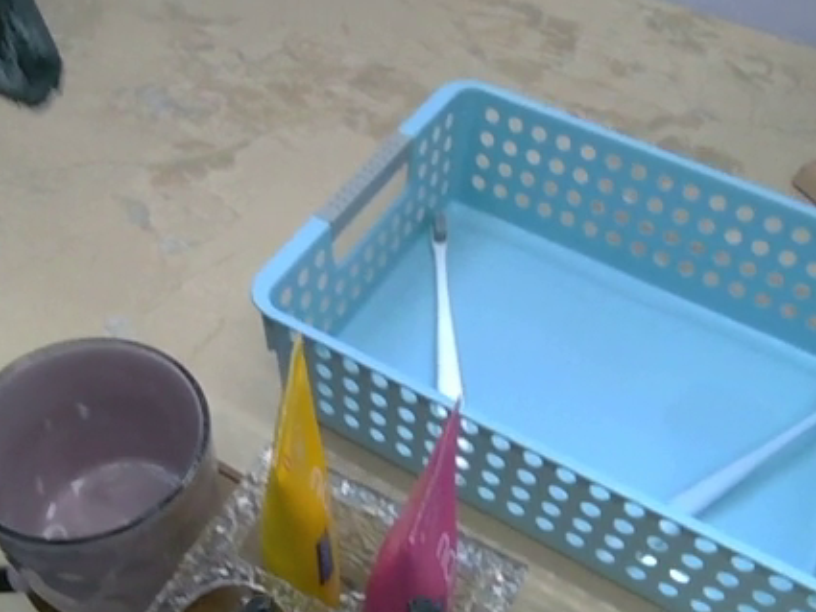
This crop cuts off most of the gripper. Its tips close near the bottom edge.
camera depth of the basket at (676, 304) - 49.0 cm.
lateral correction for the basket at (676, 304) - Right by 19.6 cm.
